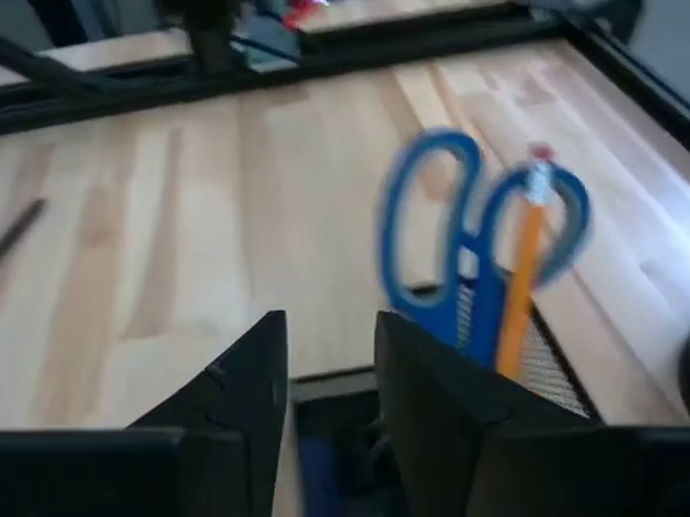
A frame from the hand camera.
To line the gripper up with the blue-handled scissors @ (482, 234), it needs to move 59mm right.
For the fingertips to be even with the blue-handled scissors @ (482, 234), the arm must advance 69mm.
